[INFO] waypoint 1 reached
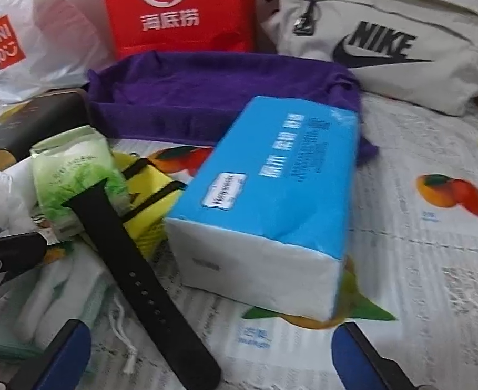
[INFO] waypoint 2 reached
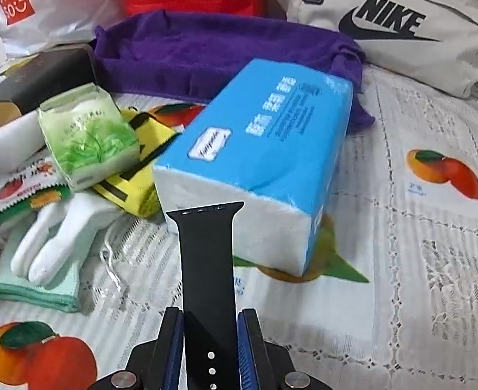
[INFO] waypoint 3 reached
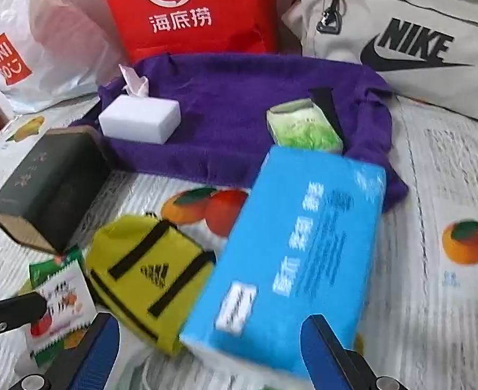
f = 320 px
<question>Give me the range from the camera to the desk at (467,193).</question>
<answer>approximately 25.8 cm</answer>
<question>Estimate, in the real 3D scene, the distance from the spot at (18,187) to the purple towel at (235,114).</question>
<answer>approximately 25.0 cm</answer>
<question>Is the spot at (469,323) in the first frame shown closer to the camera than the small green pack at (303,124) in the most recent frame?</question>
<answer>yes</answer>
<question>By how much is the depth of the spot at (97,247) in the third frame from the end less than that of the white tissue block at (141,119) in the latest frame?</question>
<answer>16.0 cm</answer>
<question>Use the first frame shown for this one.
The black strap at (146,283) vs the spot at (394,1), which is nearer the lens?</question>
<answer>the black strap at (146,283)</answer>
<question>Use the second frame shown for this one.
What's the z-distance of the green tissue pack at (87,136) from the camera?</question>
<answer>approximately 19.8 cm</answer>
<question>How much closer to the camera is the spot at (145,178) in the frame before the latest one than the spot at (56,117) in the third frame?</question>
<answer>26.7 cm</answer>
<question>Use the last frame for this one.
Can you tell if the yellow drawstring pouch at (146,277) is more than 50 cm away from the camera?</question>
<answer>no</answer>
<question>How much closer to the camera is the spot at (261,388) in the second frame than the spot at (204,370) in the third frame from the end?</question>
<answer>6.8 cm</answer>
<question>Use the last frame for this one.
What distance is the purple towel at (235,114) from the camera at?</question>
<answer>approximately 37.3 cm</answer>
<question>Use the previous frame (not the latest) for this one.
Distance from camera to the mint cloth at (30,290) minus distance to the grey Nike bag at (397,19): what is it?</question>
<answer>approximately -20.1 cm</answer>
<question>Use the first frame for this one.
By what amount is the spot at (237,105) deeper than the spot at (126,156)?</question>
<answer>approximately 11.9 cm</answer>
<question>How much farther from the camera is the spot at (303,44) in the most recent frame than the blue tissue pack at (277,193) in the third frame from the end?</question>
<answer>26.0 cm</answer>
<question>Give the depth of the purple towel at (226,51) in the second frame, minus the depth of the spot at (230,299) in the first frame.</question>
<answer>22.7 cm</answer>
